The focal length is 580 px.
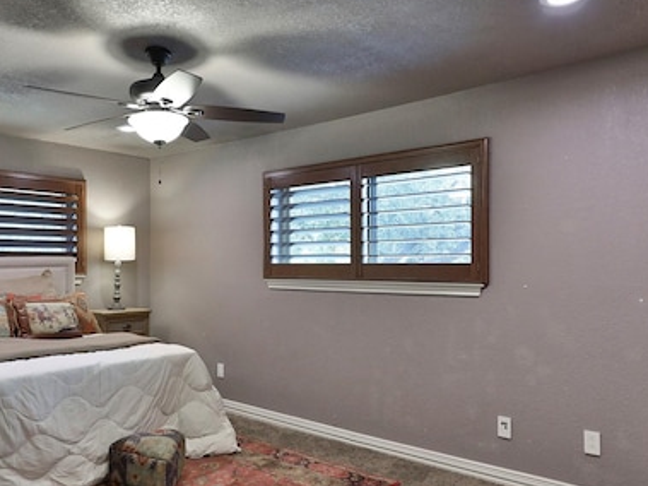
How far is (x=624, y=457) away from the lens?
3.03 meters

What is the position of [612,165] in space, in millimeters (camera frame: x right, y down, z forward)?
(1483, -398, 3116)

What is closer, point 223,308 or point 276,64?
point 276,64

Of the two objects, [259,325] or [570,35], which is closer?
[570,35]

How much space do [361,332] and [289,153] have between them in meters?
1.53

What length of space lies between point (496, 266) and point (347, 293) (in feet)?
3.71

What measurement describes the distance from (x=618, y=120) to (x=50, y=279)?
14.1ft

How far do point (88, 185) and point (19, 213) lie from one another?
69cm

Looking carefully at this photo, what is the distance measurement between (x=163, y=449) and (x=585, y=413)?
2.27 m

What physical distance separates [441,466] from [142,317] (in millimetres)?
3027

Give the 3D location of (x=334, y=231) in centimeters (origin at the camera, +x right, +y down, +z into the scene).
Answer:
(7, -8, 434)

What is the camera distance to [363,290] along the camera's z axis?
13.6ft

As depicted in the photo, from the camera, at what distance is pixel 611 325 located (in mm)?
3098

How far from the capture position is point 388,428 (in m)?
3.97

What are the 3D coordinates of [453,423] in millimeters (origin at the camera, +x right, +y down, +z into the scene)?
(804, 1128, 3661)

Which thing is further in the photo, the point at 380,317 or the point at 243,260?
the point at 243,260

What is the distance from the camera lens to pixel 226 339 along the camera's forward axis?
504 cm

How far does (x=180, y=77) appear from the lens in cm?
266

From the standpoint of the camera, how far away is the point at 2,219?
4736 millimetres

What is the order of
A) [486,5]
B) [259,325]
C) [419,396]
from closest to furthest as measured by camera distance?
[486,5]
[419,396]
[259,325]

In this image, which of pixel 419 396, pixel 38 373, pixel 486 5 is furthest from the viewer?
pixel 419 396

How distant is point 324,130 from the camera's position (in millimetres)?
4422

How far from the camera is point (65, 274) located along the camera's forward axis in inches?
200
